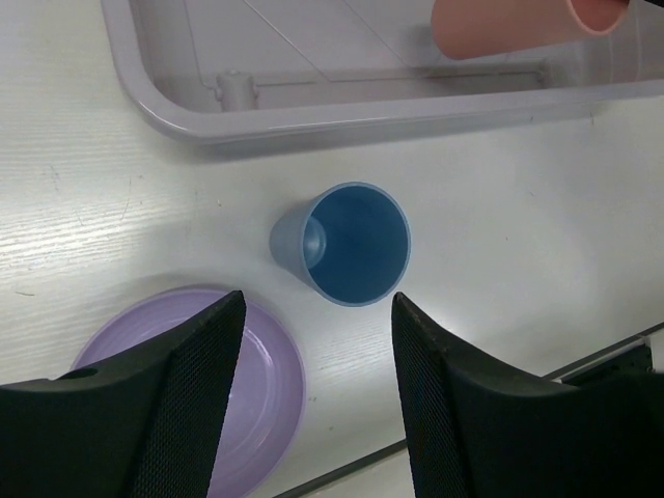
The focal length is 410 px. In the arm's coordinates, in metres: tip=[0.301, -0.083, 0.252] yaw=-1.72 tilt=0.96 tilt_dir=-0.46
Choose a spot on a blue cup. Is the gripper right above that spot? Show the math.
Blue cup: pixel (344, 241)
Where the gripper would land: (219, 274)
Gap right in the picture ≈ 0.111 m
Gap up in the picture ≈ 0.031 m
Picture right, in the arm's axes = (cos(yaw), sin(yaw)) = (cos(-1.72), sin(-1.72)) = (-0.149, -0.989)
Picture up, in the arm's axes = (-sin(yaw), cos(yaw)) = (0.989, -0.149)
Move = gap right × picture right + gap up × picture up = 0.111 × (-0.149, -0.989) + 0.031 × (0.989, -0.149) = (0.014, -0.114) m
Goal = tip + move = (0.301, -0.083) + (0.014, -0.114) = (0.315, -0.197) m
Distance to move = √(0.014² + (-0.114)²) = 0.115 m
Lined up (within 0.02 m)? 0.115 ≥ 0.02, so no
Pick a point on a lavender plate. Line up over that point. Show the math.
Lavender plate: pixel (266, 404)
Where the gripper would land: (219, 274)
Gap right in the picture ≈ 0.045 m
Gap up in the picture ≈ -0.125 m
Picture right, in the arm's axes = (cos(yaw), sin(yaw)) = (cos(-1.72), sin(-1.72)) = (-0.149, -0.989)
Picture up, in the arm's axes = (-sin(yaw), cos(yaw)) = (0.989, -0.149)
Move = gap right × picture right + gap up × picture up = 0.045 × (-0.149, -0.989) + (-0.125) × (0.989, -0.149) = (-0.130, -0.026) m
Goal = tip + move = (0.301, -0.083) + (-0.130, -0.026) = (0.171, -0.109) m
Distance to move = √((-0.130)² + (-0.026)²) = 0.133 m
Lined up before moving (within 0.02 m)? 0.133 ≥ 0.02, so no
